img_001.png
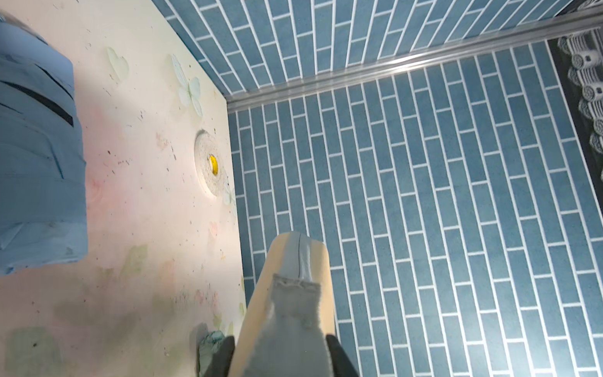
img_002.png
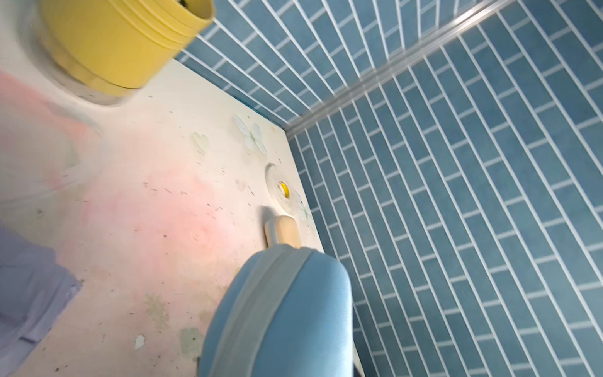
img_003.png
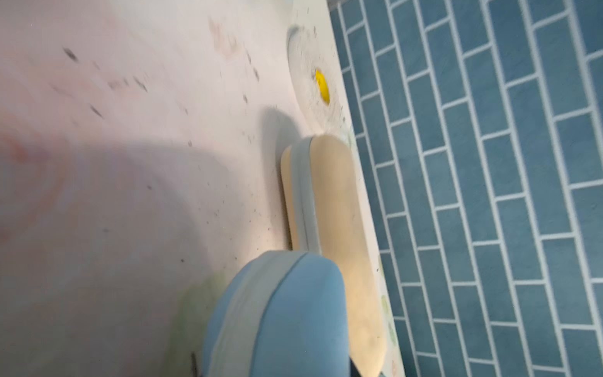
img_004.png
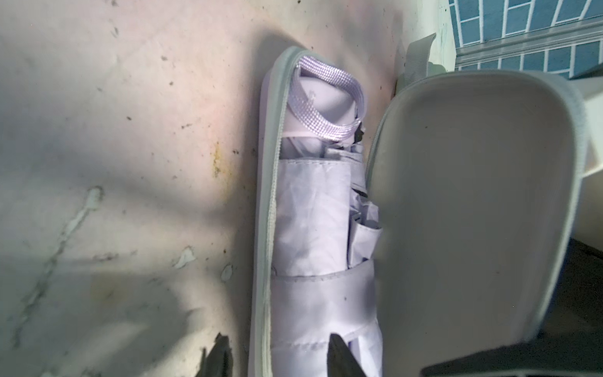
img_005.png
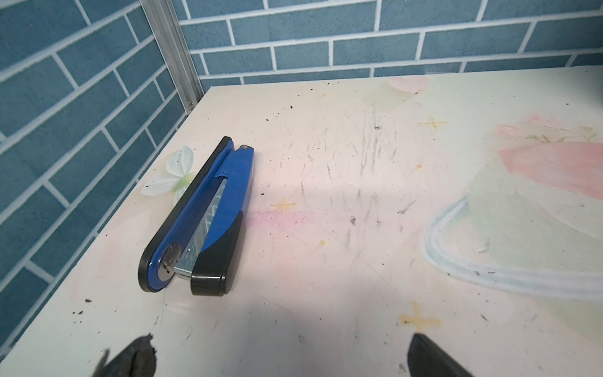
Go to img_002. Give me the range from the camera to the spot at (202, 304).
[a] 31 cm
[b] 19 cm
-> a
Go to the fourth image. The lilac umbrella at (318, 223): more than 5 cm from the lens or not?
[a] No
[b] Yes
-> b
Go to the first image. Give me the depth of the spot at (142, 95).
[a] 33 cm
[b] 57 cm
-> a
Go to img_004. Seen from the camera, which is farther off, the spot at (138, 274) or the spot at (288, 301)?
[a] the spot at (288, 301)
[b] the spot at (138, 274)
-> a
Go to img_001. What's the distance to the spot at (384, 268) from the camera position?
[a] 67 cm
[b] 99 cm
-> a
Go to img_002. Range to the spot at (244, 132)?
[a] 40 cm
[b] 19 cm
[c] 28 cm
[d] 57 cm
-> d
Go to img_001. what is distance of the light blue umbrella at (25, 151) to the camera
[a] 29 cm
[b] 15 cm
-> b
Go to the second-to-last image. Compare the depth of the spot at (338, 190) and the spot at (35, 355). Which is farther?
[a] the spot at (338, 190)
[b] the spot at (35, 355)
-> a
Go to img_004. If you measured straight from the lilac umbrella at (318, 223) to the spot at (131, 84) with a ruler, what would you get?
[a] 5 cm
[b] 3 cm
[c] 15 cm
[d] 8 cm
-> d
